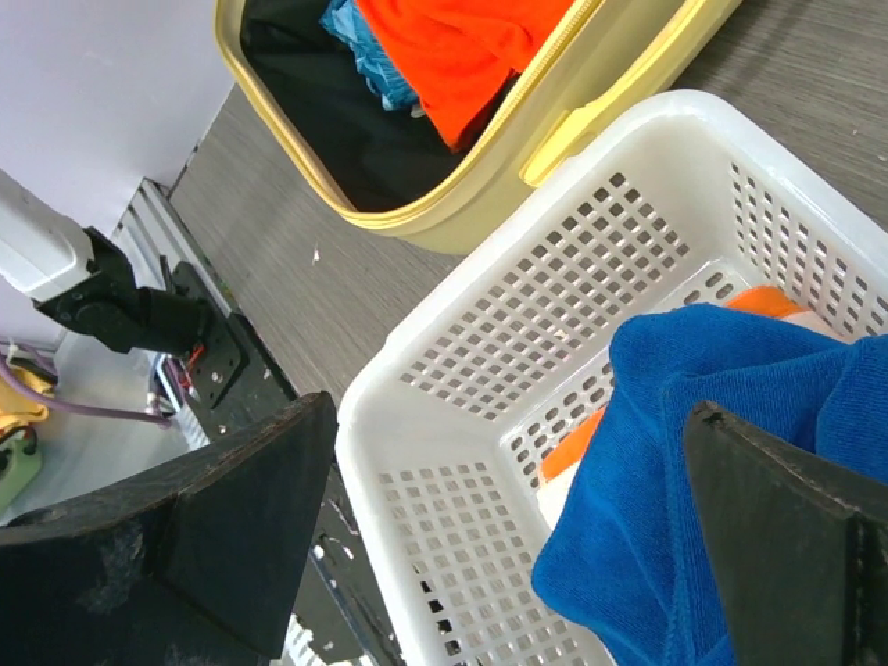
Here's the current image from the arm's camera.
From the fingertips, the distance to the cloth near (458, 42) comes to three hundred sixty-three millimetres.
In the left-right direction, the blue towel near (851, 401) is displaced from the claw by one hundred three millimetres to the right.
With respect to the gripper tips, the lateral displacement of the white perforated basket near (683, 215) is ninety millimetres to the right.
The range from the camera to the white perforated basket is three hundred thirteen millimetres.
